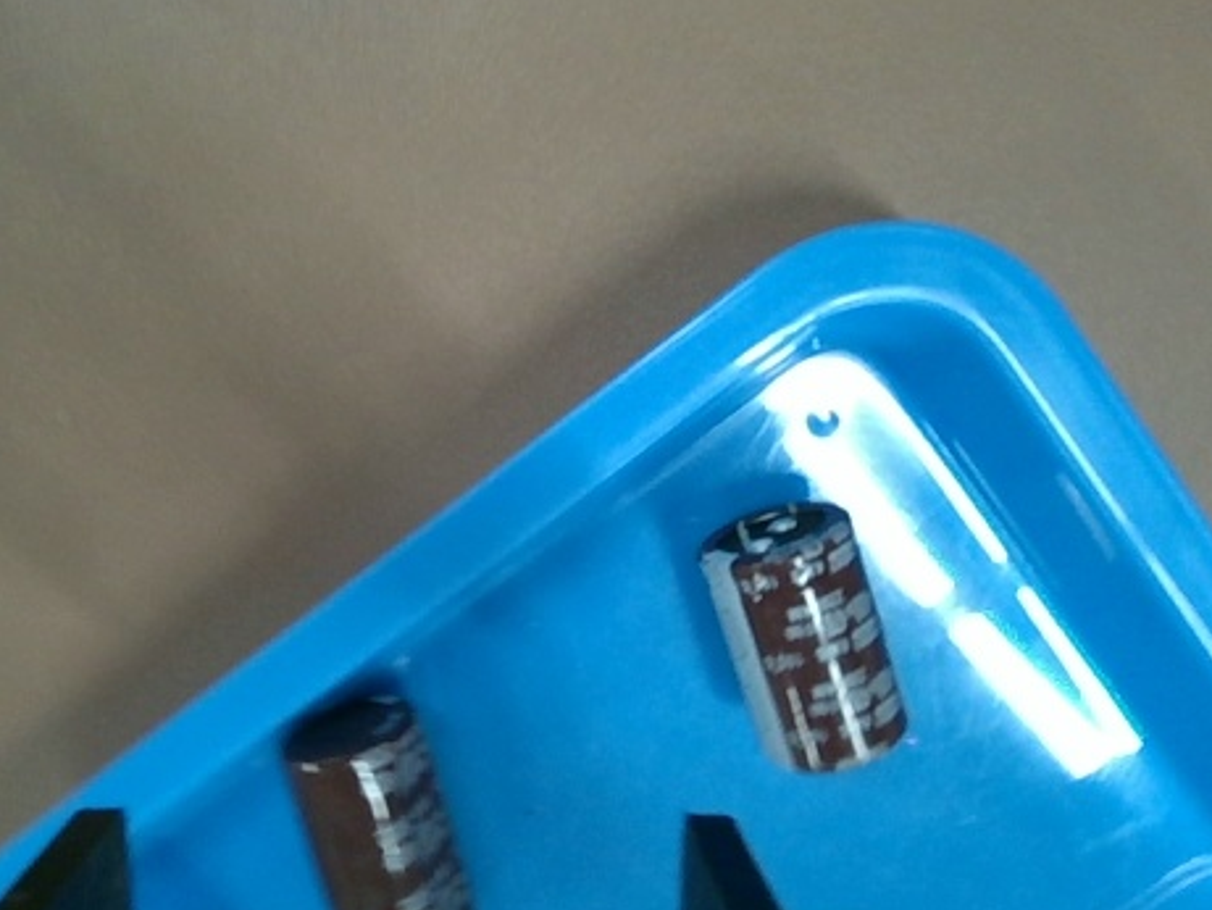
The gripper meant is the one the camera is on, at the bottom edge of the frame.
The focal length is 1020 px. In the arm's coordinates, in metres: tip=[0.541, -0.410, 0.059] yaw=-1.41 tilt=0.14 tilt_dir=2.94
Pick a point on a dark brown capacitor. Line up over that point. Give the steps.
Dark brown capacitor: at (358, 761)
Spot straight below the gripper: (431, 731)
Offset right in the image ≈ -0.013 m
Offset up in the image ≈ 0.000 m
Image right, in the arm's axes = (cos(yaw), sin(yaw)) = (cos(-1.41), sin(-1.41)) = (0.160, -0.987)
Image up, in the arm's axes = (-sin(yaw), cos(yaw)) = (0.987, 0.160)
Move = offset right × image right + offset up × image up = -0.013 × (0.160, -0.987) + 0.000 × (0.987, 0.160) = (-0.002, 0.013) m
Target = tip + move = (0.541, -0.410) + (-0.002, 0.013) = (0.539, -0.397) m
Length of the move = √((-0.002)² + 0.013²) = 0.013 m
Lined up to begin with (within 0.02 m)? 0.013 < 0.02, so yes
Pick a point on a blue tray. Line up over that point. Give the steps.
Blue tray: at (1076, 827)
Spot straight below the gripper: (431, 731)
Offset right in the image ≈ 0.142 m
Offset up in the image ≈ -0.027 m
Image right, in the arm's axes = (cos(yaw), sin(yaw)) = (cos(-1.41), sin(-1.41)) = (0.160, -0.987)
Image up, in the arm's axes = (-sin(yaw), cos(yaw)) = (0.987, 0.160)
Move = offset right × image right + offset up × image up = 0.142 × (0.160, -0.987) + (-0.027) × (0.987, 0.160) = (-0.004, -0.144) m
Target = tip + move = (0.541, -0.410) + (-0.004, -0.144) = (0.537, -0.554) m
Length of the move = √((-0.004)² + (-0.144)²) = 0.144 m
Lined up to begin with (within 0.02 m)? 0.144 ≥ 0.02, so no
